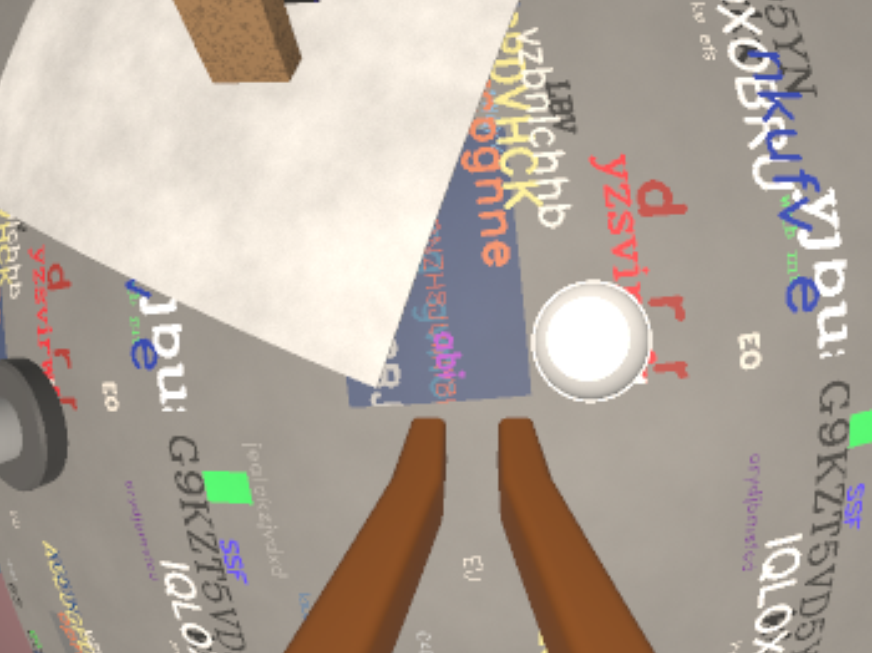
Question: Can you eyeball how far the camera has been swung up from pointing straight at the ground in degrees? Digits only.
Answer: 9

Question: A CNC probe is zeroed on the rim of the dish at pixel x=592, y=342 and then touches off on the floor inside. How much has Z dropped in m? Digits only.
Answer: 0.013

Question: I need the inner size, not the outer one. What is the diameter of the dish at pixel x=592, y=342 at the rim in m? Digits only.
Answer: 0.051

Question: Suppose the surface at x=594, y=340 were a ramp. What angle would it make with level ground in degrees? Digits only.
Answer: 0

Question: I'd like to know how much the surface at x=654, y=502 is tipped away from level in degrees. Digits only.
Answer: 0

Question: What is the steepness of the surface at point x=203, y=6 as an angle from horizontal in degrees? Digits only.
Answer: 63

